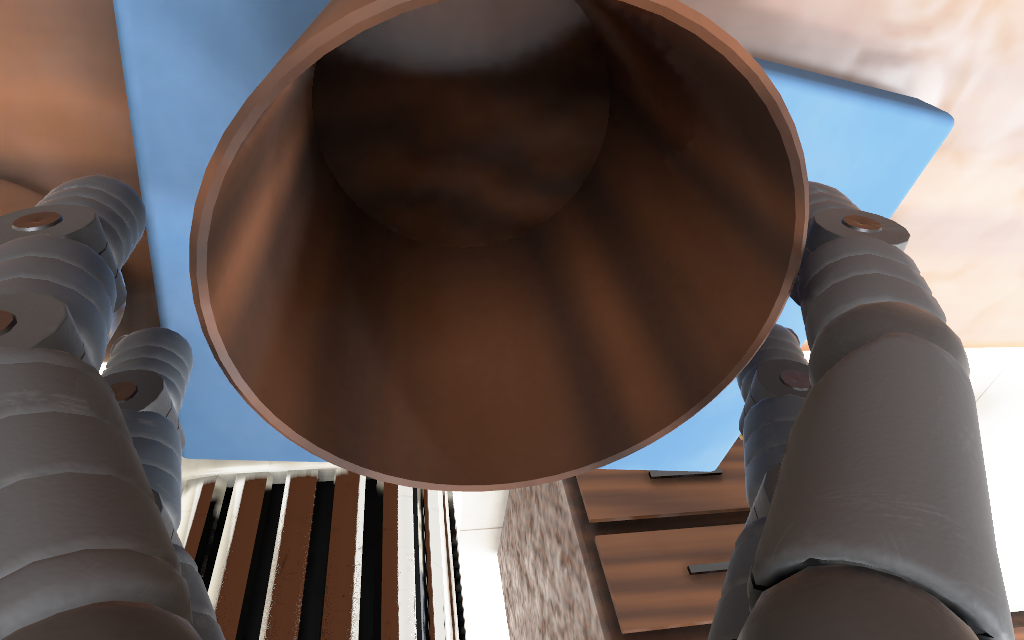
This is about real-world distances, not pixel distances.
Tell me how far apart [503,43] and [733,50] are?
0.085m

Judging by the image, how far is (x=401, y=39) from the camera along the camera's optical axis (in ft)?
0.447

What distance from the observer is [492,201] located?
16.6 centimetres

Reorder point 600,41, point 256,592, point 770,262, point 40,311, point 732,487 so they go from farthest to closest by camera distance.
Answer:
point 732,487
point 256,592
point 600,41
point 770,262
point 40,311

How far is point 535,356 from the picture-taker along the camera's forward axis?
13.9 cm

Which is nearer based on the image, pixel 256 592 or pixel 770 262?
pixel 770 262

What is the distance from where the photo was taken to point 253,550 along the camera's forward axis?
407 mm

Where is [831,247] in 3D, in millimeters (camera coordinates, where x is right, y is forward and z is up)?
(55, 101, 13)

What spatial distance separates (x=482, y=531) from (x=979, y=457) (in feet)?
5.689

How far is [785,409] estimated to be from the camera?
0.389ft

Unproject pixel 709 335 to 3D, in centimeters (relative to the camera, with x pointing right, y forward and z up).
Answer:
(3.8, 11.1, -0.3)

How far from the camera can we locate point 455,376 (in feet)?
0.441

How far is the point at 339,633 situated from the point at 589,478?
28.16 inches

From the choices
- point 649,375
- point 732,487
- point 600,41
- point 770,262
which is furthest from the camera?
point 732,487

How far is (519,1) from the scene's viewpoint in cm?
13.5

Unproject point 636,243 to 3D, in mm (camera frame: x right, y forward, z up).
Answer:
(30, 138, 18)

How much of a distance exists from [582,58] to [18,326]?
12.6cm

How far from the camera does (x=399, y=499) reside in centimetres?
45.5

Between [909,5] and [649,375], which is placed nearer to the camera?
[649,375]

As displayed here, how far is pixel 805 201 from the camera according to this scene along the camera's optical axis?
0.083 metres

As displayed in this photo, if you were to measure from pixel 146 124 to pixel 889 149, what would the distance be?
217 millimetres

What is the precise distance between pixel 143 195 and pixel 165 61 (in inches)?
1.53

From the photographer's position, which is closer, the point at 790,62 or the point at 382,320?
the point at 382,320
